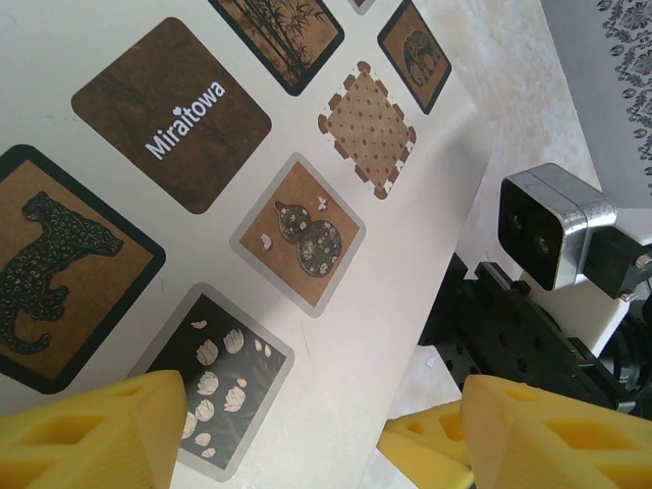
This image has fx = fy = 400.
<question>the depth at point <480, 448>?
Options: 156 millimeters | 84 millimeters</question>
<answer>84 millimeters</answer>
<question>Find the depth of point <320, 197>.
Options: 28 millimeters | 131 millimeters | 283 millimeters | 60 millimeters</question>
<answer>131 millimeters</answer>
<question>checking depth order, point <97, 338> or point <368, 220> nearer the camera?
Options: point <368, 220> | point <97, 338></question>
<answer>point <97, 338></answer>
<question>From this vantage point, how far off is point <481, 141>?
Options: 56 millimeters | 199 millimeters | 105 millimeters</question>
<answer>199 millimeters</answer>
<question>Determine the distance from point <320, 197> to point <131, 243>.
Options: 60 millimeters | 119 millimeters</question>
<answer>60 millimeters</answer>
